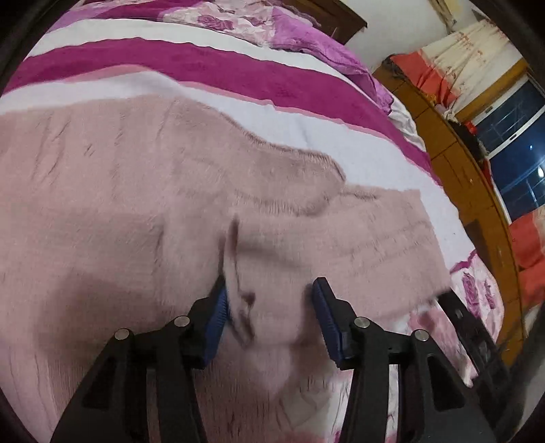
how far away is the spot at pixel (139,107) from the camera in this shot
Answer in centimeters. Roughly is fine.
11
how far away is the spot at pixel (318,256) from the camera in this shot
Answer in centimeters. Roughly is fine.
13
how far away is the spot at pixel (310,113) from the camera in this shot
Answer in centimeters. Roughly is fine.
21
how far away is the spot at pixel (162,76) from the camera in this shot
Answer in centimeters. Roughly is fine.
13
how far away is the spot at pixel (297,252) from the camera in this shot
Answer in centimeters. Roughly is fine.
13
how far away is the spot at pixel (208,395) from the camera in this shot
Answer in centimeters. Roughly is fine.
8
